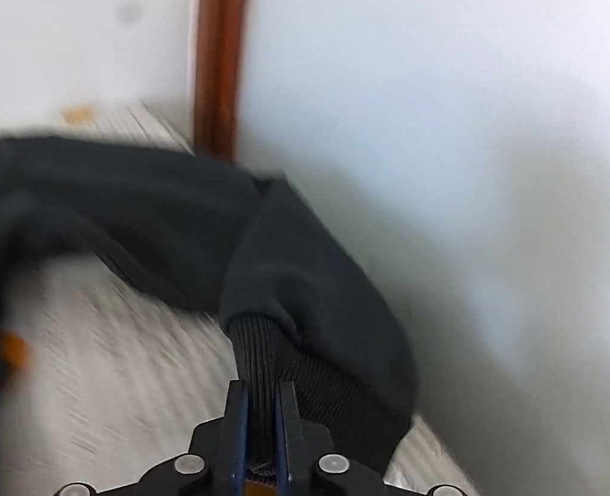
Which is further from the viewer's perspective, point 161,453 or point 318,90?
point 318,90

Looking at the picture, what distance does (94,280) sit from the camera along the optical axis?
0.206 m

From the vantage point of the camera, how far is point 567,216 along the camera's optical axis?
20.4 centimetres

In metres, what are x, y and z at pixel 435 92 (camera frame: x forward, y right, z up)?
(0.261, 0.104, 0.124)

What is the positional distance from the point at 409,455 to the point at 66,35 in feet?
1.763

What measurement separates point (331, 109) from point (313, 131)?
37 millimetres

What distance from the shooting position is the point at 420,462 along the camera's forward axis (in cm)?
17.1

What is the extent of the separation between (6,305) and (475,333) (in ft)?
1.158

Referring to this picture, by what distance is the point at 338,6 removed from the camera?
30.1 cm

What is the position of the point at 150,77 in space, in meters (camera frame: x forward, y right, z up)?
(0.444, -0.204, 0.245)

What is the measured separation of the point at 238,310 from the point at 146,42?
44.8 cm

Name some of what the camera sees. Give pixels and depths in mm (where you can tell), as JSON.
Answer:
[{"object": "sleeve", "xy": [302, 273]}, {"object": "brown wood strip", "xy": [224, 21], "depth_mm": 412}]

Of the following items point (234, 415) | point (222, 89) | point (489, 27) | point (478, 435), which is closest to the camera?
point (234, 415)

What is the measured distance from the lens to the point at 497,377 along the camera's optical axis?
0.274 m

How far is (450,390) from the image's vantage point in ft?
1.038

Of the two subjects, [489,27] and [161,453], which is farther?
[489,27]

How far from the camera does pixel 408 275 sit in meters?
0.335

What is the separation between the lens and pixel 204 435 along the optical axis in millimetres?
84
